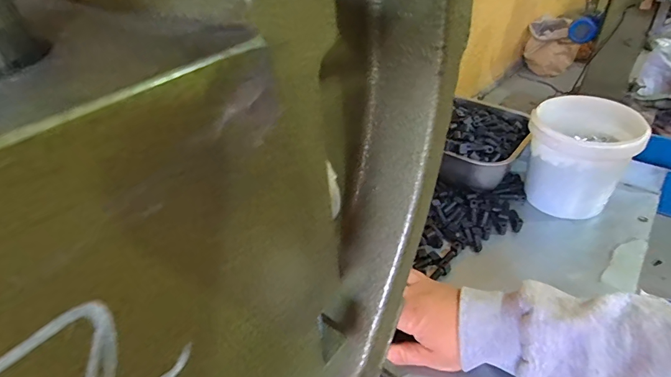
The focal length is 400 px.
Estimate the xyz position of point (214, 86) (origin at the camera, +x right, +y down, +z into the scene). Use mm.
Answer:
(-19, -16, 63)

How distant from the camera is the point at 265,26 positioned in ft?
0.24

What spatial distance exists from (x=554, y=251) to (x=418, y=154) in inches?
16.85

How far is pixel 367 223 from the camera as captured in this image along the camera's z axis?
0.16 meters

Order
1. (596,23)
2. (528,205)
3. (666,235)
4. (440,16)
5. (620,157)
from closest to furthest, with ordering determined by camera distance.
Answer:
1. (440,16)
2. (620,157)
3. (528,205)
4. (666,235)
5. (596,23)

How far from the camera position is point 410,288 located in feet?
1.31

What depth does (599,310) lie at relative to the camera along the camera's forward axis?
12.57 inches

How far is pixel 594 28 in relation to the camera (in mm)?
2296

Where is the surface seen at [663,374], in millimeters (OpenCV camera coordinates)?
(234, 133, 286)

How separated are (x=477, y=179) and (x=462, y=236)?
82 millimetres

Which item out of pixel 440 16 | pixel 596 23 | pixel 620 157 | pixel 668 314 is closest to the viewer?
pixel 440 16

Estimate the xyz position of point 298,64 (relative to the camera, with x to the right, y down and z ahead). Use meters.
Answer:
(-0.008, -0.026, 0.083)

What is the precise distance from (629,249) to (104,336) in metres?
0.56

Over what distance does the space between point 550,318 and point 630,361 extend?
0.195ft

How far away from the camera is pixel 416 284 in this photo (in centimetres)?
40.5

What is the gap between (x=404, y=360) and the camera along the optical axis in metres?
0.37

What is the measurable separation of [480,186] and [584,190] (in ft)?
0.40

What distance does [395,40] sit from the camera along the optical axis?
137 millimetres

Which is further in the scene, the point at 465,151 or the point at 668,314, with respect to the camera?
the point at 465,151

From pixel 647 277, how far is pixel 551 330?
1.44 m

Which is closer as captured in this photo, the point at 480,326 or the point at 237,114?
the point at 237,114

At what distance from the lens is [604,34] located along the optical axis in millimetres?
2298

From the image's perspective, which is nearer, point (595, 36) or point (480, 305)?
point (480, 305)
